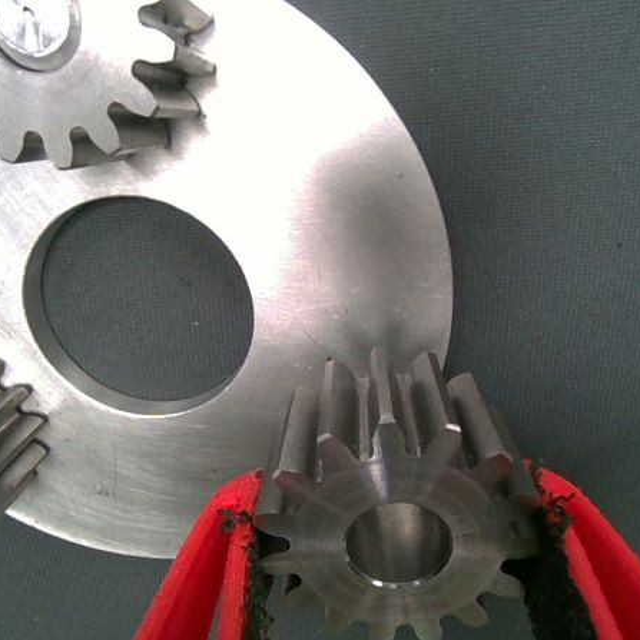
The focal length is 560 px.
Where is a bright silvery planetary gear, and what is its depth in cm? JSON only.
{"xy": [398, 494], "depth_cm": 7.8}
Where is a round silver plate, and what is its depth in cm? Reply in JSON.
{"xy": [302, 168], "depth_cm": 10.5}
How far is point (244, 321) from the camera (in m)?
0.124
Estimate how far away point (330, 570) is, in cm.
8.2
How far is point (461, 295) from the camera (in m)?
0.121
